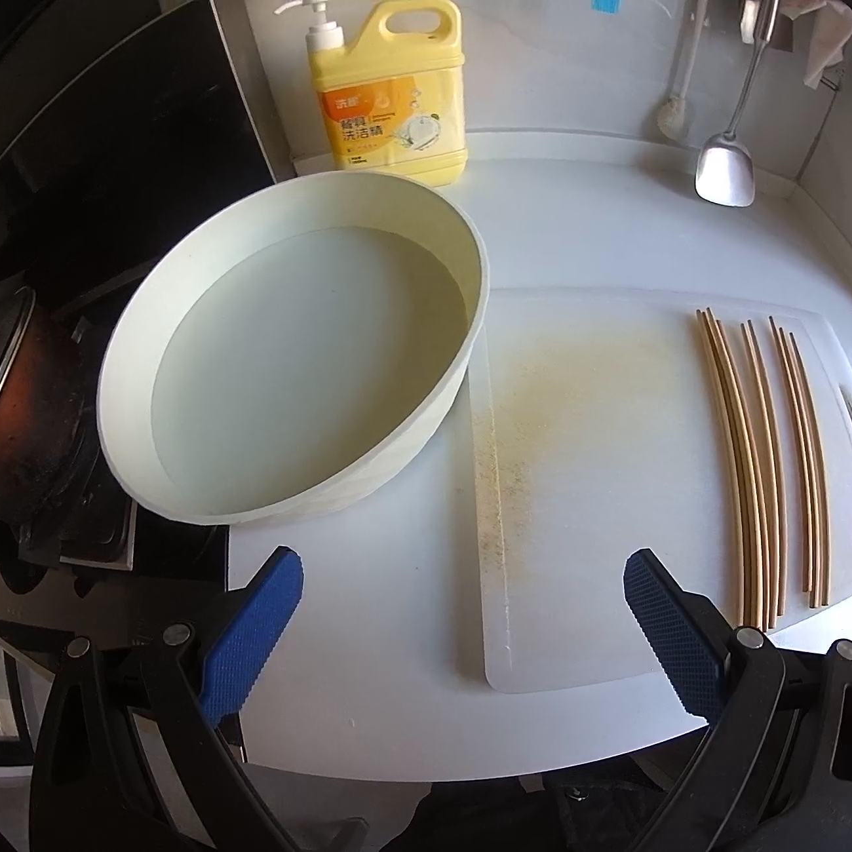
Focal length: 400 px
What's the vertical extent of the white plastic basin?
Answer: 3.1 in
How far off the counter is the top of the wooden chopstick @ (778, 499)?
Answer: 0.6 in
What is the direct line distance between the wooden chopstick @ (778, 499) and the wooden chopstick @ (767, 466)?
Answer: 1.0 in
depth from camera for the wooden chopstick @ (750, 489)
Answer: 8.4 in
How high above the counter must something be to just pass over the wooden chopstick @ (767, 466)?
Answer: 0.7 in
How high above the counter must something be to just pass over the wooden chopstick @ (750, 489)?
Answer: 0.8 in
